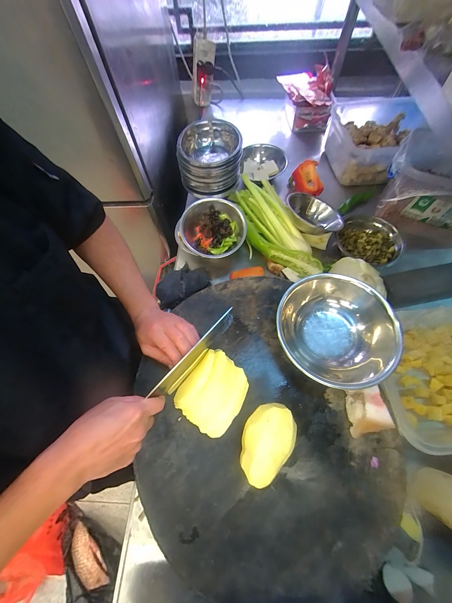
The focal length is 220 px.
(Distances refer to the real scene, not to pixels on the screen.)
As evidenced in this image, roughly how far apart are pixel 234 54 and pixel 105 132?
91.0cm

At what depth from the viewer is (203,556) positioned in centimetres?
29.6

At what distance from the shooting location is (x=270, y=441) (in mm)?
305

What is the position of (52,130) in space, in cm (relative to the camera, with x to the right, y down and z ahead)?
(-33.1, -32.6, 42.9)

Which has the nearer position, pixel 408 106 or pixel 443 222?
pixel 443 222

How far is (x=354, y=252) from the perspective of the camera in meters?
0.580

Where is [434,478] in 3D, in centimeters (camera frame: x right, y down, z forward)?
(34.0, 28.8, 36.6)

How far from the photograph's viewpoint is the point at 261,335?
42.8cm

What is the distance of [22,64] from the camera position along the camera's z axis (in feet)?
1.164

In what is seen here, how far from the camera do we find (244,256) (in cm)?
60.7

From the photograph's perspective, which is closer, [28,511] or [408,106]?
[28,511]

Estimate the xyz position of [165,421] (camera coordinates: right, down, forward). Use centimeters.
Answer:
(-10.1, 19.8, 37.2)

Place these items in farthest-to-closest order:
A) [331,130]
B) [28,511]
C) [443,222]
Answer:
1. [331,130]
2. [443,222]
3. [28,511]

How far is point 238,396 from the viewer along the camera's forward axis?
36.8cm

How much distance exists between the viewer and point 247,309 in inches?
17.77

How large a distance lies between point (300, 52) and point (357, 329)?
119.7 cm

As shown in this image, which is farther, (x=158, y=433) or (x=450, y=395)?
(x=450, y=395)

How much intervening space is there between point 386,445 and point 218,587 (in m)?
0.296

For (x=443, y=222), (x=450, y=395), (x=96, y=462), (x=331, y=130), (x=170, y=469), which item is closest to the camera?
(x=96, y=462)

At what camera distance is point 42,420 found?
252 millimetres

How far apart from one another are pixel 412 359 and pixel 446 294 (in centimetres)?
18.5

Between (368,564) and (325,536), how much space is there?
58mm

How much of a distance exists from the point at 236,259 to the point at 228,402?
1.213 ft
